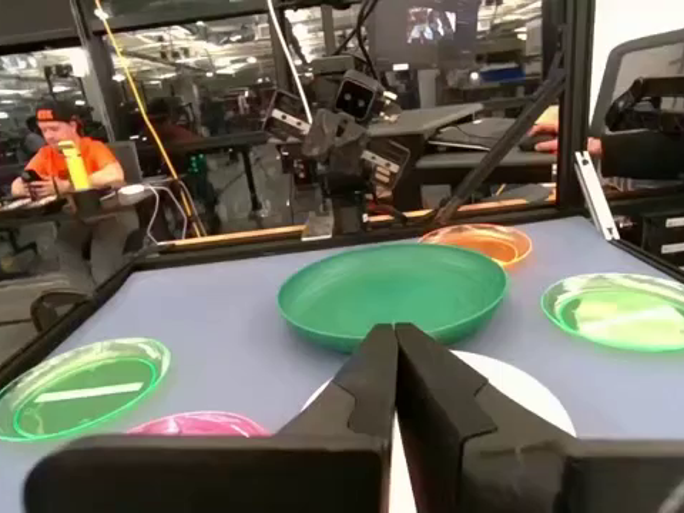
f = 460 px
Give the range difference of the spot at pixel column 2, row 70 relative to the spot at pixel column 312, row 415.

~3.06 m

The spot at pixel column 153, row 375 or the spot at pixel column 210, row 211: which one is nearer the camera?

the spot at pixel column 153, row 375

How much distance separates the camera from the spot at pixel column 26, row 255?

~3.43 m

